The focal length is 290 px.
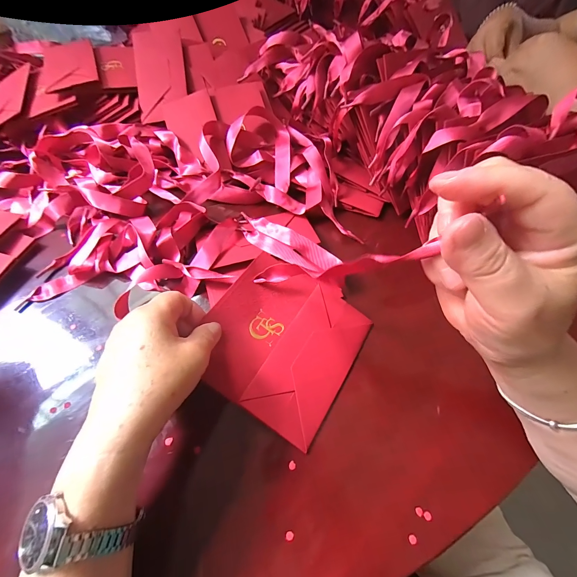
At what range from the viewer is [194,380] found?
7.82 inches

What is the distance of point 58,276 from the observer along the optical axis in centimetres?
32.5

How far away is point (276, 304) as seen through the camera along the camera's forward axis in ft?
0.948

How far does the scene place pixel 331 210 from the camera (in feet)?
1.224

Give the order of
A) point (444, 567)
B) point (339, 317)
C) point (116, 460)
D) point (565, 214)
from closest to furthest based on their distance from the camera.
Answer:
point (565, 214) → point (116, 460) → point (339, 317) → point (444, 567)

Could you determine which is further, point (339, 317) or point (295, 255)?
point (295, 255)

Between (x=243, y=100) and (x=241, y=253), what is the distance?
25.1cm

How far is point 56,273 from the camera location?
1.070ft

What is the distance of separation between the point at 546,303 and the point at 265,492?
224mm

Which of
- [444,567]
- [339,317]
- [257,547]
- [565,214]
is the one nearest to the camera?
[565,214]

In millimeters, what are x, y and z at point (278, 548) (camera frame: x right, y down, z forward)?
(-7, 187, 207)

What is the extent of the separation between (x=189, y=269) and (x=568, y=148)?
1.271 ft

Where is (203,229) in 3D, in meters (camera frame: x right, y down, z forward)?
(-0.103, -0.071, 0.346)

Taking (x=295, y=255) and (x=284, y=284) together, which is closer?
(x=284, y=284)

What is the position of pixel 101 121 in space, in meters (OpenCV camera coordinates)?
(-0.274, -0.245, 0.421)

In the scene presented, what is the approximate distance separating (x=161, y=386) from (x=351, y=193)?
0.323 m

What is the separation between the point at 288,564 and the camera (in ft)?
0.662

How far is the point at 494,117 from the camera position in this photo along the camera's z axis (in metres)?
0.281

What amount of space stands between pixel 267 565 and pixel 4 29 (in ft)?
3.407

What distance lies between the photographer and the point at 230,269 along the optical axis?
31.4 centimetres

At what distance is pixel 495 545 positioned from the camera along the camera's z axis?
1.265 feet

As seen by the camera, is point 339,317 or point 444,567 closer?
point 339,317

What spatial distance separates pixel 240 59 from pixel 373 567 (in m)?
0.622
